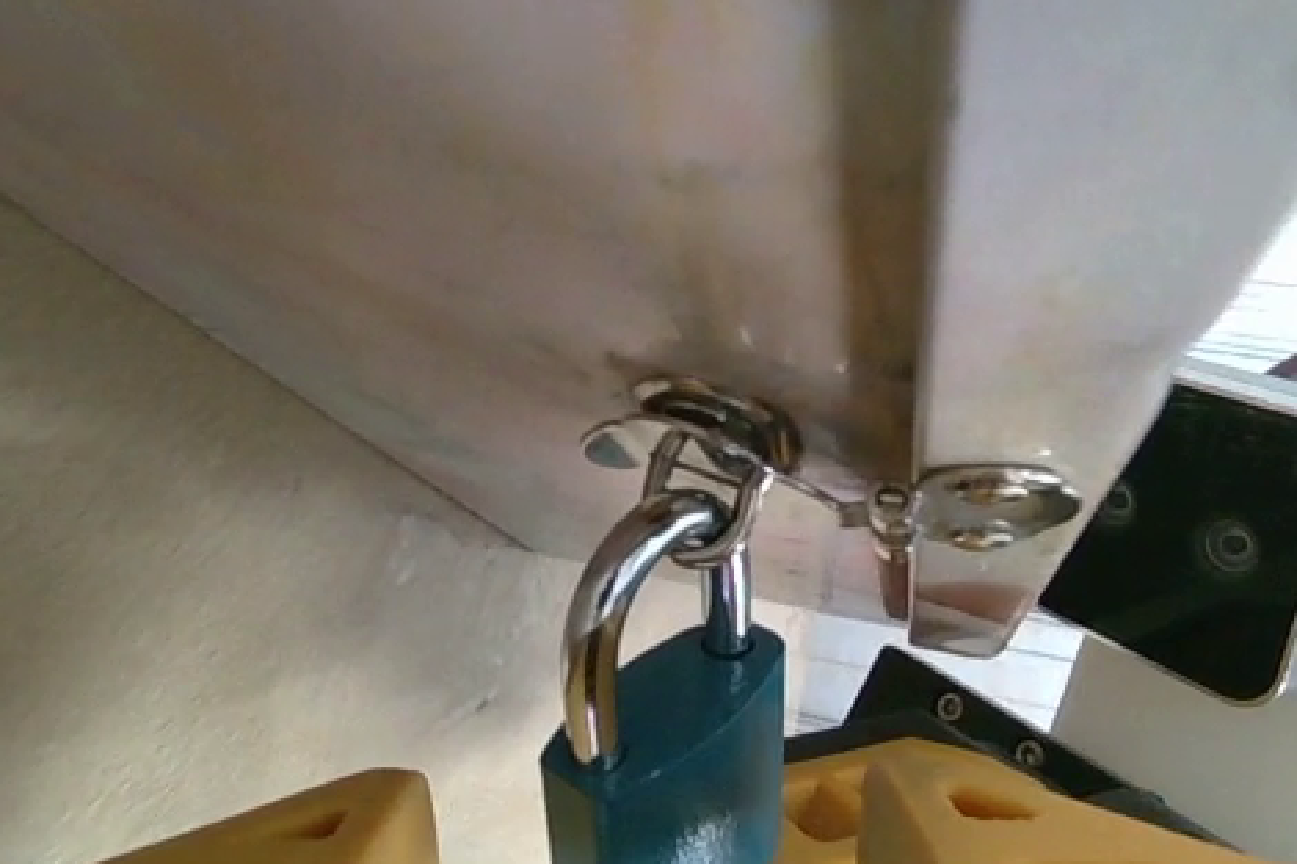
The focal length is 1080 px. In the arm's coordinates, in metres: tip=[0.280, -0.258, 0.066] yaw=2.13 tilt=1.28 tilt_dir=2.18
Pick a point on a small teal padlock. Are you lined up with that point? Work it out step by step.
Small teal padlock: pixel (669, 818)
Spot straight below the gripper: (638, 805)
Gap right in the image ≈ -0.003 m
Gap up in the image ≈ 0.002 m
Image right, in the arm's axes = (cos(yaw), sin(yaw)) = (cos(2.13), sin(2.13)) = (-0.531, 0.848)
Image up, in the arm's axes = (-sin(yaw), cos(yaw)) = (-0.848, -0.531)
Move = gap right × image right + gap up × image up = -0.003 × (-0.531, 0.848) + 0.002 × (-0.848, -0.531) = (0.000, -0.004) m
Goal = tip + move = (0.280, -0.258) + (0.000, -0.004) = (0.280, -0.262) m
Distance to move = √(0.000² + (-0.004)²) = 0.004 m
Lined up (within 0.02 m)? 0.004 < 0.02, so yes
